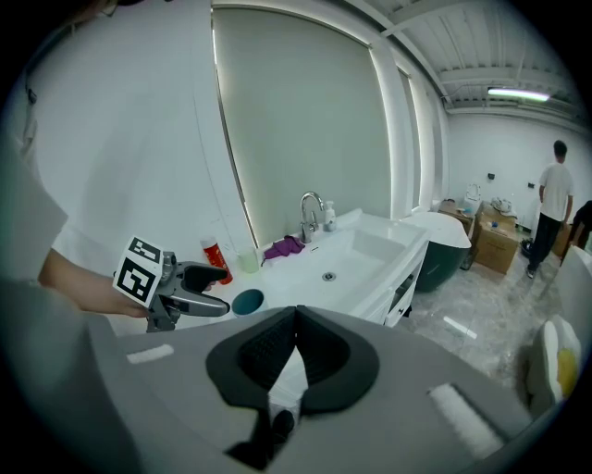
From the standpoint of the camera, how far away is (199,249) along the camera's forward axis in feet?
1.778

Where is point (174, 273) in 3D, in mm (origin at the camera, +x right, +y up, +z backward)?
(-207, -63, -192)

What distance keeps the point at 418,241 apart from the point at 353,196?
0.671 meters

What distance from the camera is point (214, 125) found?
0.424m

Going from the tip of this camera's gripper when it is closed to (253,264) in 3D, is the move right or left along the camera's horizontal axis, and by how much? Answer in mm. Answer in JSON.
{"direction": "left", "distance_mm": 171}

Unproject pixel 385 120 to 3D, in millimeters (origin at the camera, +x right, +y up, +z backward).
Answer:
(925, 1192, -1049)

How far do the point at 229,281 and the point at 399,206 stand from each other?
5.825ft

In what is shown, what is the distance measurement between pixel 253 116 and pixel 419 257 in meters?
1.102

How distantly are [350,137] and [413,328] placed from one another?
1.590 metres

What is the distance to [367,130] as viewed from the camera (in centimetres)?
97.2

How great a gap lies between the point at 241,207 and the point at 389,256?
28.83 inches

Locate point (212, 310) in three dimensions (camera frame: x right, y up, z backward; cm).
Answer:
(-12.9, -11.5, -18.5)

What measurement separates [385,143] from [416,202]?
1103mm

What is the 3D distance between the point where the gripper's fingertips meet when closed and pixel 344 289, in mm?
548

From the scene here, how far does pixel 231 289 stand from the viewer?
521 millimetres

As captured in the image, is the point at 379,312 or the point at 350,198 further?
the point at 350,198

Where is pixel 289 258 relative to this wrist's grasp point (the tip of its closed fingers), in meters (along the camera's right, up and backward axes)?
(-0.022, -0.048, -0.527)

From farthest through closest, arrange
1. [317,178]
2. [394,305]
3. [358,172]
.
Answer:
1. [358,172]
2. [317,178]
3. [394,305]

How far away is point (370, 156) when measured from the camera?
1.070 metres

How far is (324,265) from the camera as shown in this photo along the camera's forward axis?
71.4 centimetres

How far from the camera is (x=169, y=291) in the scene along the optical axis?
0.159 m

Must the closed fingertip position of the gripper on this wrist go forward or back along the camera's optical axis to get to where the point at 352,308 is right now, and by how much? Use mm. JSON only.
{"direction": "forward", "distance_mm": 216}

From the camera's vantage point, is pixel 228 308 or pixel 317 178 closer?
pixel 228 308

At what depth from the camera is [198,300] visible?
175mm

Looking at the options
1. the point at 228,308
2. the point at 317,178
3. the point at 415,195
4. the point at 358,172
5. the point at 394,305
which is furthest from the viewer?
the point at 415,195

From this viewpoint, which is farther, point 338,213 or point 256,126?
point 338,213

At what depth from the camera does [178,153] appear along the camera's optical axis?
15.60 inches
